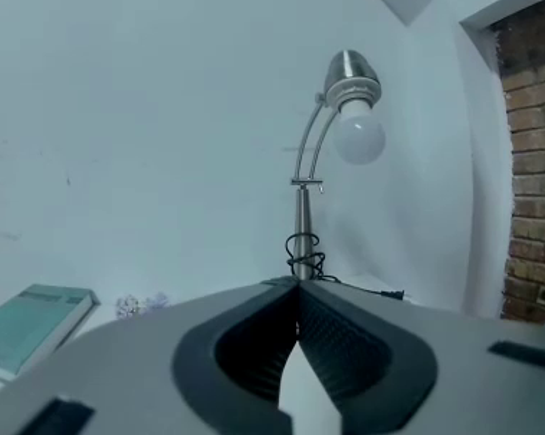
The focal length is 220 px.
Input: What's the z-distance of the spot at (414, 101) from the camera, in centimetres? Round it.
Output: 46 cm
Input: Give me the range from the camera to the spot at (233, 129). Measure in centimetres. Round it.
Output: 40 cm
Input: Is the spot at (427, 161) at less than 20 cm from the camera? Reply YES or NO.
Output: NO
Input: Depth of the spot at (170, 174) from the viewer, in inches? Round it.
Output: 15 in
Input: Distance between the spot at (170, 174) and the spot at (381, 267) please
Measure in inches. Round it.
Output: 21 in
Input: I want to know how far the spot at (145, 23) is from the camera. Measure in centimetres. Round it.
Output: 31 cm
